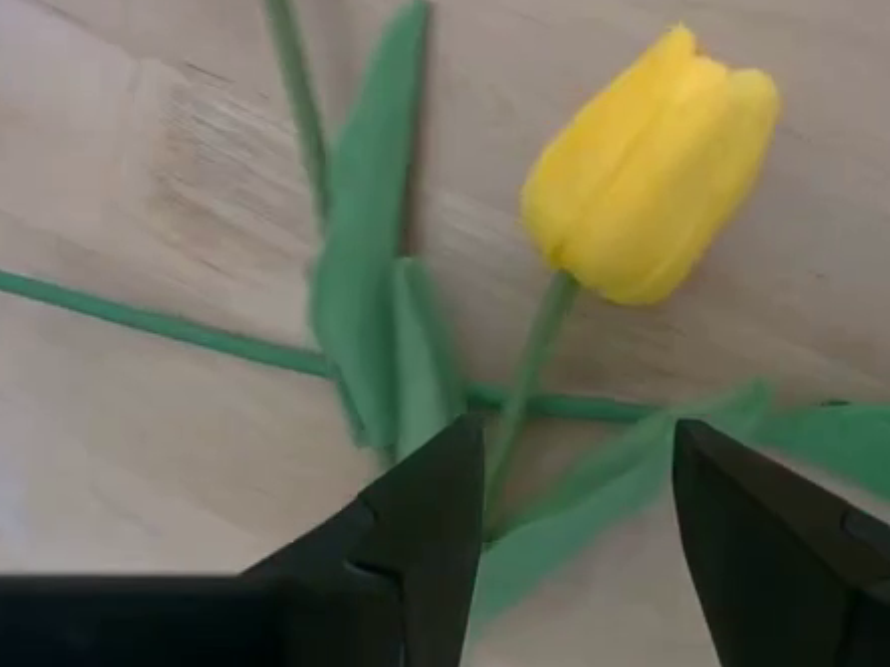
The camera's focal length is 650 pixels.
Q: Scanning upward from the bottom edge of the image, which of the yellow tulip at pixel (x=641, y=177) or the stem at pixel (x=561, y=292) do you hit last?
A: the yellow tulip
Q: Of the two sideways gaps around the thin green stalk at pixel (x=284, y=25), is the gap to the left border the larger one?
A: no
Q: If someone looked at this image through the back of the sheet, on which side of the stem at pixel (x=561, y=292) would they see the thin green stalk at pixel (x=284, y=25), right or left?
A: right
